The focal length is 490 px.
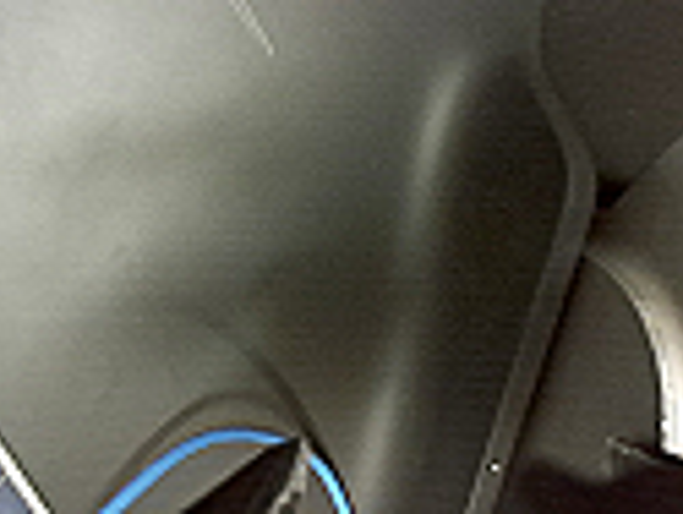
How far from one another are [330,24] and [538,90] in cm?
6.9

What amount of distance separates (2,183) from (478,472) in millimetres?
170

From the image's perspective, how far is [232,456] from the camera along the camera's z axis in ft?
0.57

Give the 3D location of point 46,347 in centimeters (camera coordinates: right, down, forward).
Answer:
(-9.2, 2.8, 15.8)

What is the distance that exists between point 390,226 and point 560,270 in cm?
5.8

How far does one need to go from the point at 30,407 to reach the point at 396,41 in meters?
0.17

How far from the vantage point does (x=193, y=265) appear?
16.2cm

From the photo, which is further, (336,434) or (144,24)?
(336,434)

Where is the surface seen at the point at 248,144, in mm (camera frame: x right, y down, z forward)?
(-29, -35, 157)

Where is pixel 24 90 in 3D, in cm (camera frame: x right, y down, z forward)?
(-8.7, -4.6, 14.1)

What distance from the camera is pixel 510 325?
153 millimetres

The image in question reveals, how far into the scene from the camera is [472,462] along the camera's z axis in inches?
6.34

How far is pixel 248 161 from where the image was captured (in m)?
0.16

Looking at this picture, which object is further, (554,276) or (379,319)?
(379,319)

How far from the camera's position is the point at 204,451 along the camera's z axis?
0.17 m

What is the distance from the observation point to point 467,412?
0.16 metres

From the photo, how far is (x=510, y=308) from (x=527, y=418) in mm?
38

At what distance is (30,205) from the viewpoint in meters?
0.15

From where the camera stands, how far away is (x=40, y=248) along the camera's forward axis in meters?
0.15

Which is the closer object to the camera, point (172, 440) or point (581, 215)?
point (581, 215)

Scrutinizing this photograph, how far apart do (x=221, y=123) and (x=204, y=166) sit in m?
0.01
